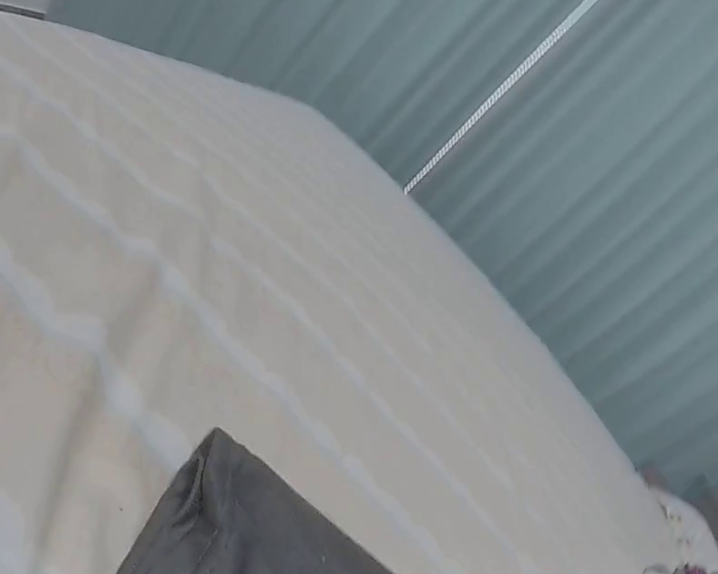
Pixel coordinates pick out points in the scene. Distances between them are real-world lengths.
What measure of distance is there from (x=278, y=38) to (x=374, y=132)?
0.449m

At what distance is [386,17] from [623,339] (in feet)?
4.084

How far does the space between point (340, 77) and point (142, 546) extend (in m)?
1.635

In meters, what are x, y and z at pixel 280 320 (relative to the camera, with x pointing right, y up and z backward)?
(-0.047, -0.019, -0.286)

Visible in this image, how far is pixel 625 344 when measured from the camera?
1565mm

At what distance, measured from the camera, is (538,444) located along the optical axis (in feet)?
1.805

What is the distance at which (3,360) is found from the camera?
128 mm

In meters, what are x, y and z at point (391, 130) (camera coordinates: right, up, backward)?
(0.114, 0.499, -1.577)

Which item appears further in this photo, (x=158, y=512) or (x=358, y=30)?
(x=358, y=30)

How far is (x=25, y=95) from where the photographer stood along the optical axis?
0.281 metres

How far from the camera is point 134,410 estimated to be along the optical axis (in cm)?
15.7

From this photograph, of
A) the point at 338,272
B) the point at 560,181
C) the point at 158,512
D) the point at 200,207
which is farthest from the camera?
the point at 560,181

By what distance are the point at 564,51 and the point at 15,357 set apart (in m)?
1.669

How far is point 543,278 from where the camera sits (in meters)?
1.581

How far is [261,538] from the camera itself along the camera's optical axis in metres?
0.142

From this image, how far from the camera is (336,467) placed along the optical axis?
22.4cm

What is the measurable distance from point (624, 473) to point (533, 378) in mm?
487

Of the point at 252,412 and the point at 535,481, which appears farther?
the point at 535,481

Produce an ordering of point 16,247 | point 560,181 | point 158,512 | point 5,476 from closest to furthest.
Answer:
point 5,476 < point 158,512 < point 16,247 < point 560,181

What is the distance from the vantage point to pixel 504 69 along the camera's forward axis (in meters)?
1.475

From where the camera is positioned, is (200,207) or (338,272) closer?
(200,207)

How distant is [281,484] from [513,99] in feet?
5.108

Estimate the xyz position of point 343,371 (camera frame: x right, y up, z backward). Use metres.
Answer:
(-0.009, -0.052, -0.300)
